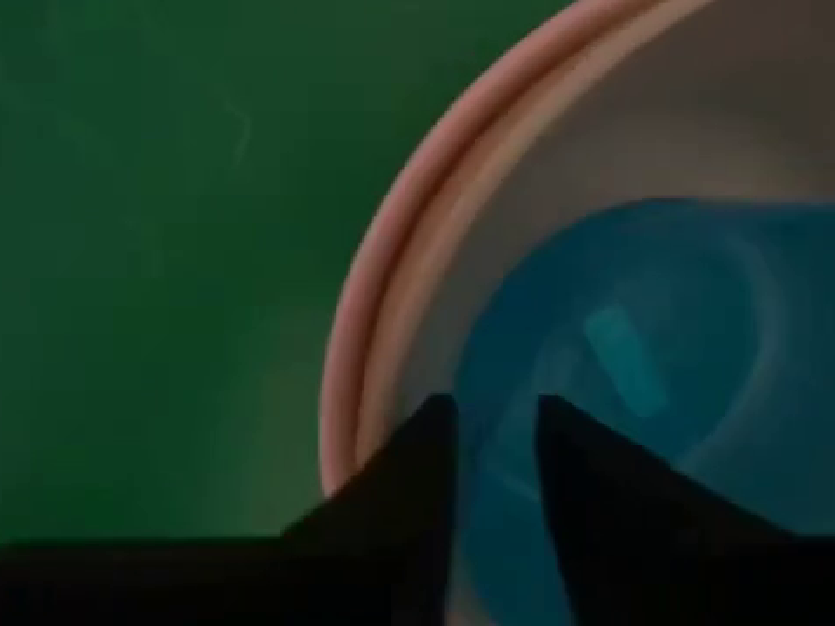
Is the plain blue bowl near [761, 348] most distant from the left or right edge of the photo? left
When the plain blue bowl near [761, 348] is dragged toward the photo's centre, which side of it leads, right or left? left
